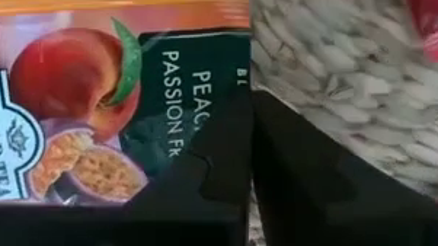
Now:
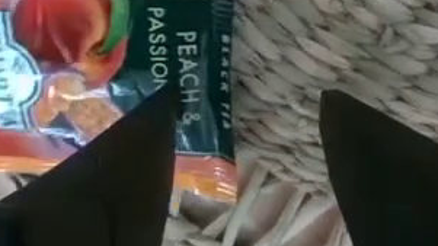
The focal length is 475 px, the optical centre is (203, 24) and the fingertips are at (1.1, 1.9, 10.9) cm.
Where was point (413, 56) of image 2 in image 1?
[358, 104]
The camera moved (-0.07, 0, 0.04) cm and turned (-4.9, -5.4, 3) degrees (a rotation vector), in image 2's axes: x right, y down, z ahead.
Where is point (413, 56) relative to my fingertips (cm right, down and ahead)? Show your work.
In image 1: (358, 104)
Lens distortion: small
With the camera's turn undone = (358, 104) rotated by (4.9, 5.4, -3) degrees = (410, 55)
Parallax in x = 410 - 413 = -3 px, too small to triangulate
Depth by eye ~ 10.1 cm
Right of the camera = (x - centre x) * depth / focal length = (413 - 203) * 10.1 / 475 = 4.5 cm
Down from the camera = (y - centre y) * depth / focal length = (56 - 24) * 10.1 / 475 = 0.7 cm
From the fingertips = (right, down, depth) - fingertips = (4.5, 0.7, 10.1) - (1.1, 1.9, 10.9) = (3.4, -1.2, -0.8) cm
Would closing now pinch that exact spot? maybe
